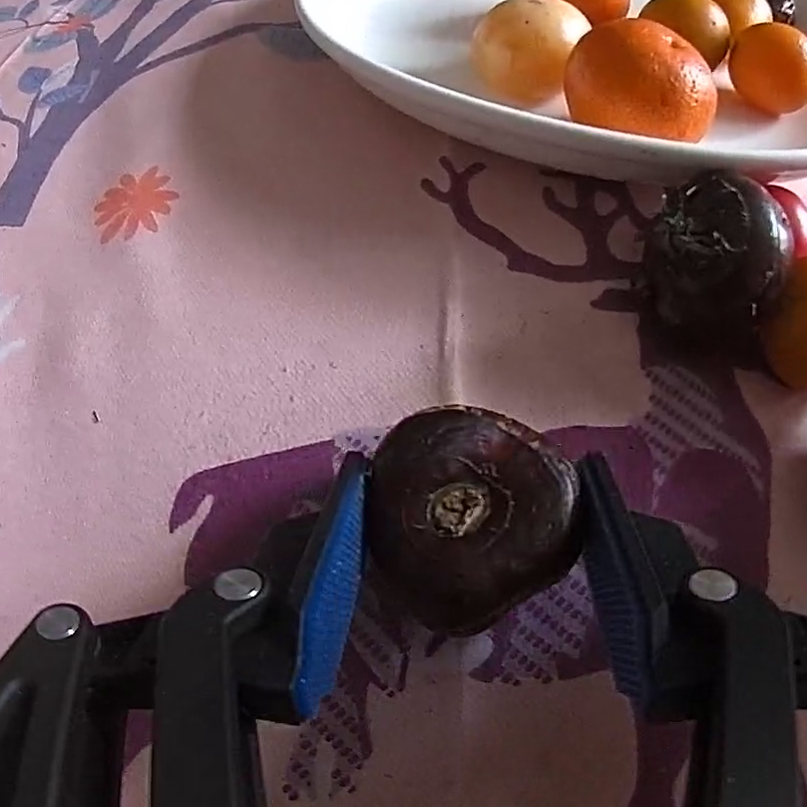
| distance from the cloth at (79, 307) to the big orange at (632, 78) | 17.1 centimetres |
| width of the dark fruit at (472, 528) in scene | 3.8 centimetres |
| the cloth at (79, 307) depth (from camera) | 15.5 centimetres |
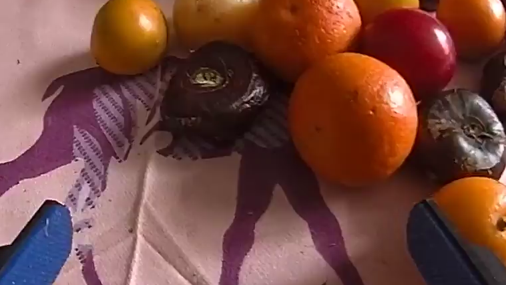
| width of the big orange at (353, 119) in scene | 4.3 centimetres |
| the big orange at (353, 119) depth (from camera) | 12.0 centimetres |
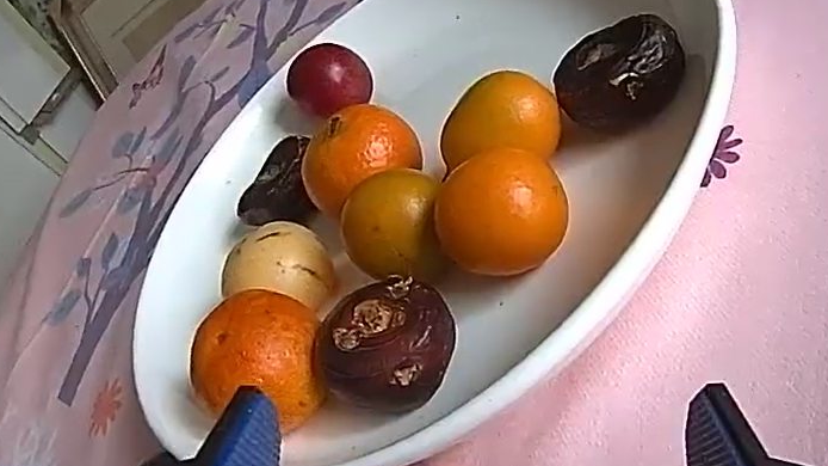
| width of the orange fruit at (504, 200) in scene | 3.7 centimetres |
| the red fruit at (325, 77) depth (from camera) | 31.9 centimetres |
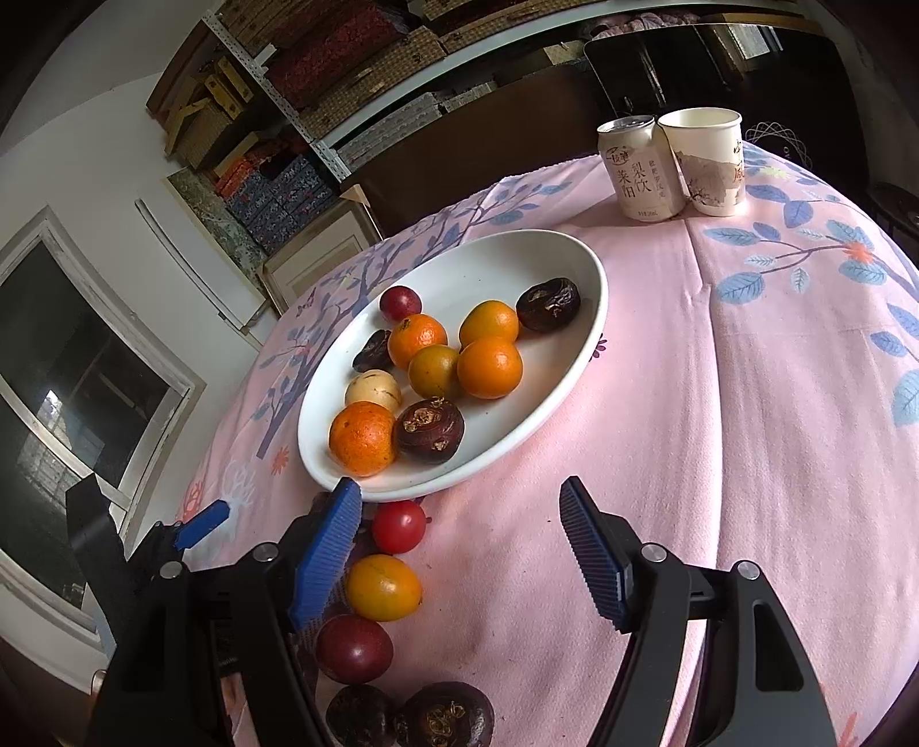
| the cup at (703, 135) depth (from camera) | 15.6 centimetres |
